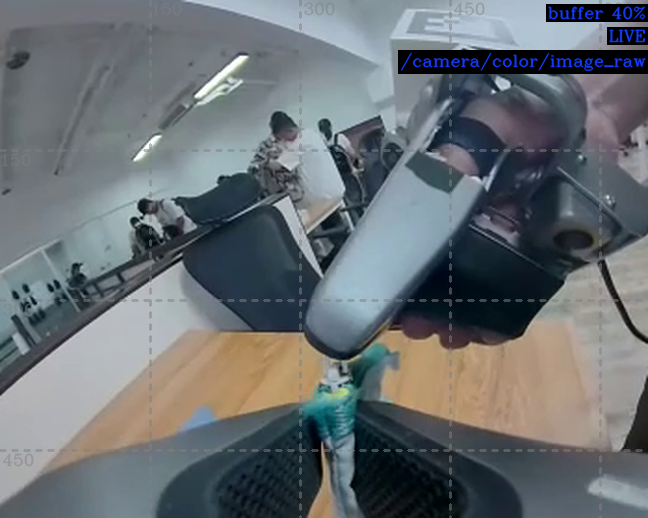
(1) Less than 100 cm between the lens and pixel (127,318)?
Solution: yes
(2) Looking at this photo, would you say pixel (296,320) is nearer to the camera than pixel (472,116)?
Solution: no
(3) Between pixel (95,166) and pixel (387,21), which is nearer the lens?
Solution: pixel (387,21)
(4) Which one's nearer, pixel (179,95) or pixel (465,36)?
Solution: pixel (465,36)
